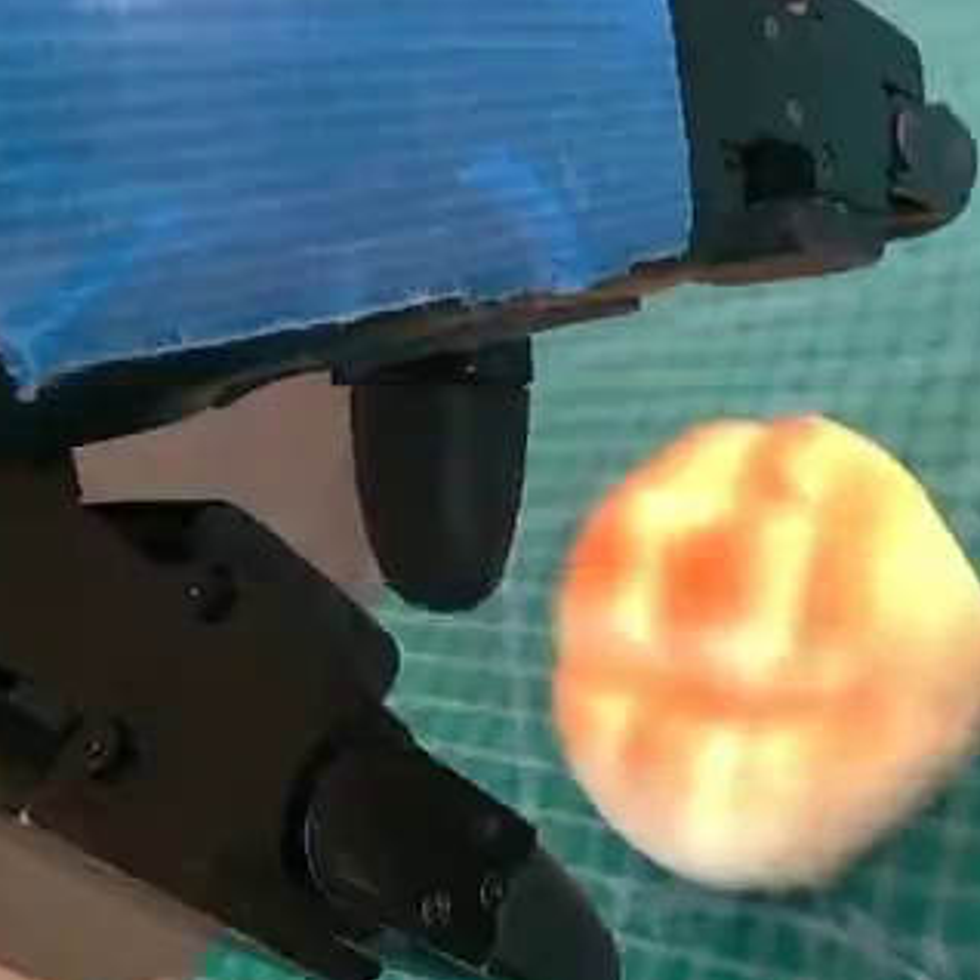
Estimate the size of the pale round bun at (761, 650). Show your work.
True span ≈ 7.3 cm
Endpoints: (586, 793), (935, 510)
Apparent span = √((935 − 586)² + (793 − 510)²) = 449 px
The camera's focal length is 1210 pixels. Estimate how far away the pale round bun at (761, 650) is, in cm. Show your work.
Depth = focal length × true span ÷ apparent span = 1210 × 7.3 ÷ 449 = 19.7 cm
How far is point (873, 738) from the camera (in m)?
0.184
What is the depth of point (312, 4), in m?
0.061
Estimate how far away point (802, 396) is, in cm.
27.0
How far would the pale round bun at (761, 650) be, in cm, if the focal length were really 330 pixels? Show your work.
Depth = focal length × true span ÷ apparent span = 330 × 7.3 ÷ 449 = 5.4 cm
